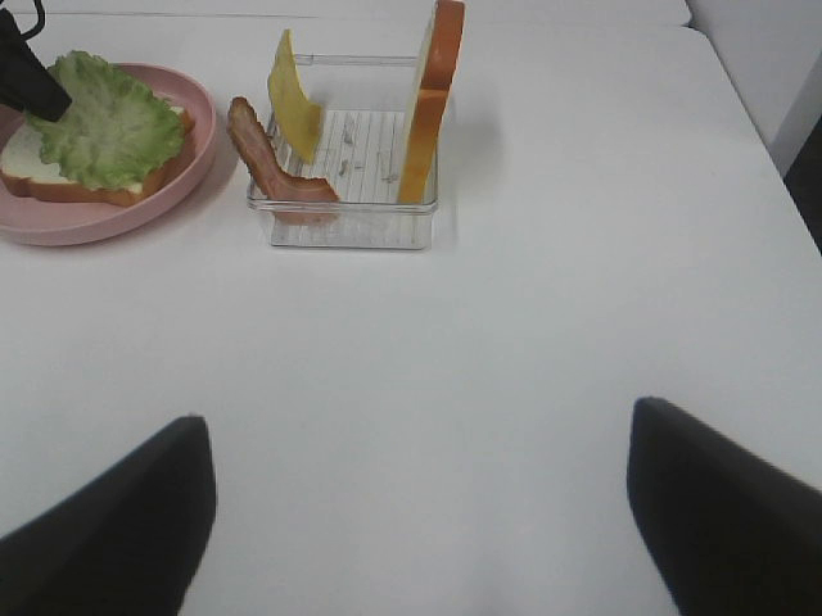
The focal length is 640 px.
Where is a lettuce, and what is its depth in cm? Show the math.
Position in the image: (116, 134)
Opposite edges: (71, 179), (133, 79)
Apparent size = sqrt((133 - 71)^2 + (179 - 79)^2) = 118 px
Real size ≈ 9.6 cm
Depth = focal length * real size / apparent size = 640 * 9.6 / 118 = 52.1 cm
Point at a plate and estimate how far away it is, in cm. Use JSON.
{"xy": [30, 221], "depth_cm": 48.7}
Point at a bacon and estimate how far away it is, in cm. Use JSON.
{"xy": [284, 186], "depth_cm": 45.9}
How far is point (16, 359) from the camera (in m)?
0.41
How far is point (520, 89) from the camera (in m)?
0.60
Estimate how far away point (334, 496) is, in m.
0.36
